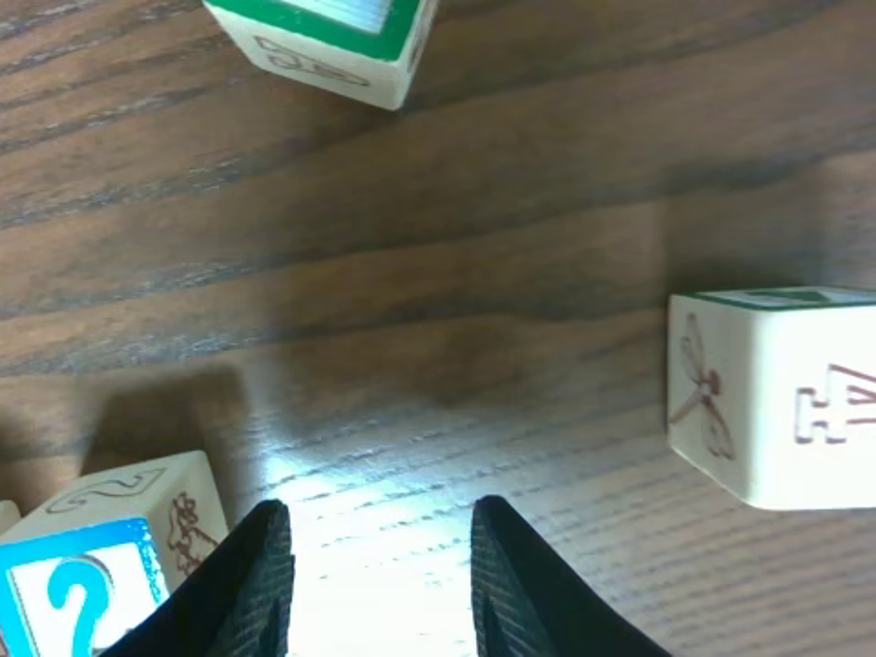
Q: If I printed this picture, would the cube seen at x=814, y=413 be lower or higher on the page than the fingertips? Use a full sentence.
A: In the picture, the cube seen at x=814, y=413 appears higher than the fingertips.
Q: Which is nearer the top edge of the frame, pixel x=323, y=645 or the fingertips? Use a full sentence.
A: The fingertips are nearer the top of the frame than pixel x=323, y=645.
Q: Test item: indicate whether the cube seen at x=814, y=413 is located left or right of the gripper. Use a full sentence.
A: The side of the gripper that the cube seen at x=814, y=413 is on is the right.
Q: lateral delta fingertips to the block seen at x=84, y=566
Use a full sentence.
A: The sideways correction needed to align the end effector with the block seen at x=84, y=566 is 4.6 centimeters left.
